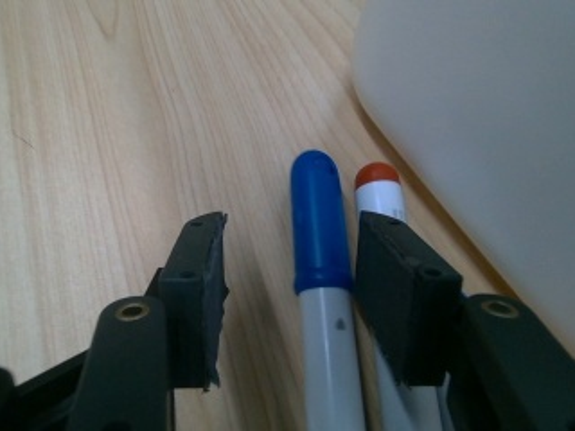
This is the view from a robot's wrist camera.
Order the surface at (250,372) and the surface at (187,257) by distance to the camera: which is closest? the surface at (187,257)
How far would I have to move to get from the surface at (187,257) to the surface at (182,299) in a straight line? Spell it out. one centimetre
Looking at this photo, what's the depth of the surface at (8,246)? Spell it out. twelve centimetres
Depth ordering question: the surface at (182,299) in front of the surface at (180,119) relative to the camera? yes
Which is the more distant of the surface at (574,51) and the surface at (340,279)? the surface at (340,279)
Give the 3D distance separating the surface at (8,246) and the surface at (574,51). Spell it out. fifteen centimetres
